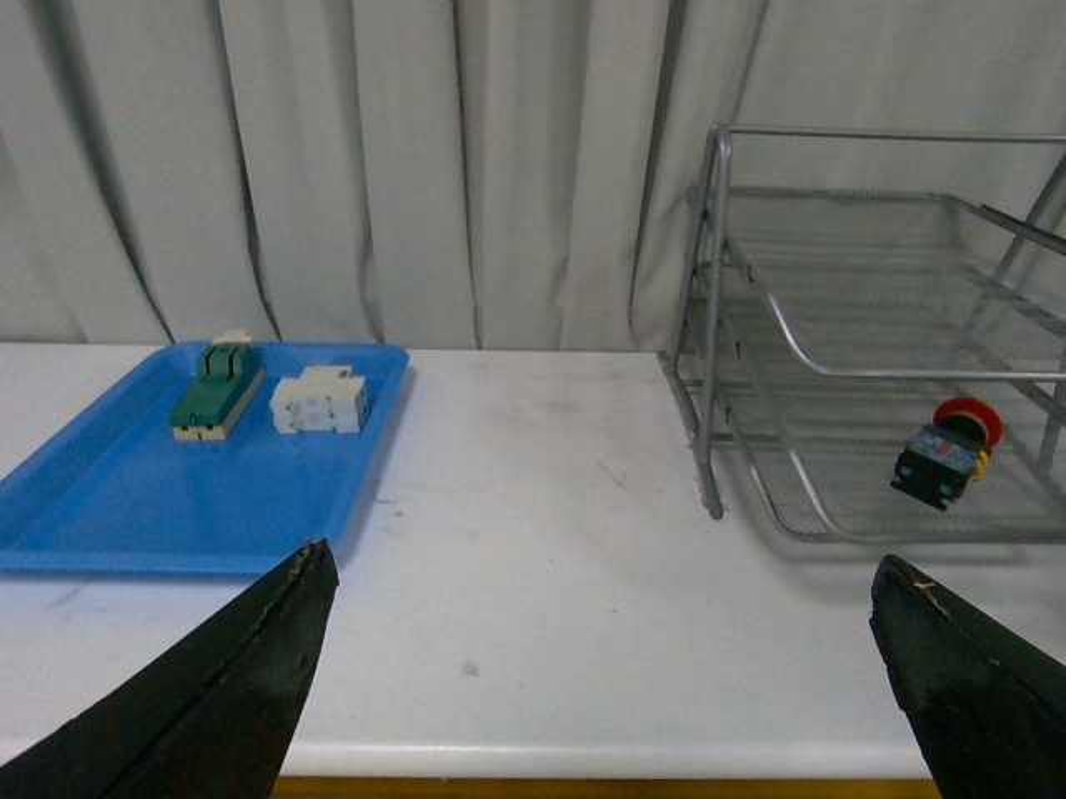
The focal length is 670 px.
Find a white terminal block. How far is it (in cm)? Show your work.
Pixel: (318, 401)
Edges: (272, 399), (367, 399)
Apparent span = 367 - 272 = 95 px
Real span ≈ 8.3 cm
Depth = focal length × real span / apparent span = 670 × 8.3 / 95 = 58.5 cm
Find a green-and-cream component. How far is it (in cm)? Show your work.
Pixel: (219, 397)
Edges: (195, 377), (245, 408)
Apparent span = √((245 - 195)² + (408 - 377)²) = 59 px
Real span ≈ 5.6 cm
Depth = focal length × real span / apparent span = 670 × 5.6 / 59 = 63.6 cm
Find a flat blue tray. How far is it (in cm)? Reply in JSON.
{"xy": [102, 501], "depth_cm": 51.5}
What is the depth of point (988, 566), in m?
0.482
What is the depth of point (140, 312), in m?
0.719
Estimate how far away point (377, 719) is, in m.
0.362
